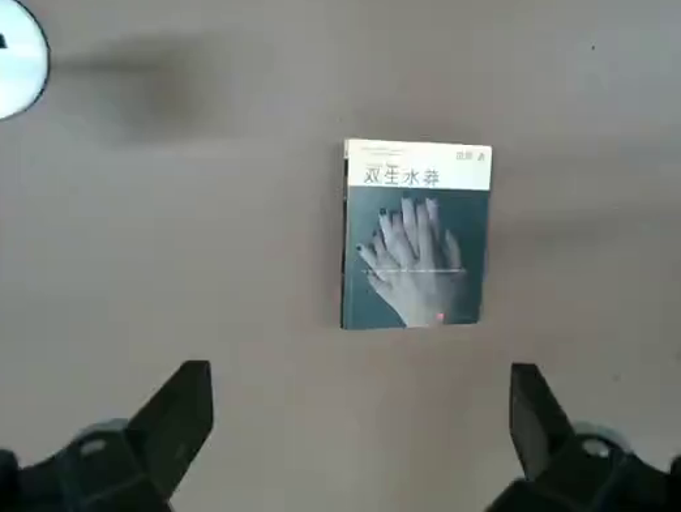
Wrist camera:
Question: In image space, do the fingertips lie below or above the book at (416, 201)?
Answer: Below

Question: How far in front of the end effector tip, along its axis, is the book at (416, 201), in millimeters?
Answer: Approx. 415 mm

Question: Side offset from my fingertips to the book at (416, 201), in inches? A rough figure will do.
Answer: 1 in right

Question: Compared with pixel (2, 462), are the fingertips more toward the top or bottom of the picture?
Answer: Top

